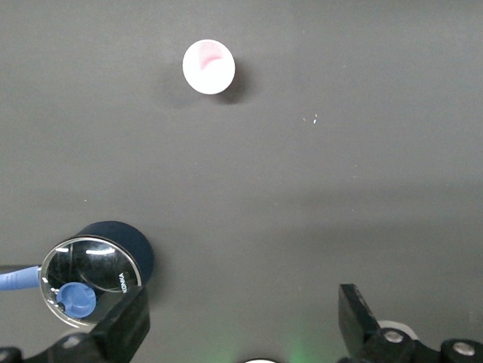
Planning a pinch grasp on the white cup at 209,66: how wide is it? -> 79 mm
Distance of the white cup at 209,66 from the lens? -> 542 mm
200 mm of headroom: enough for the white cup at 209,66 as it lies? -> Yes
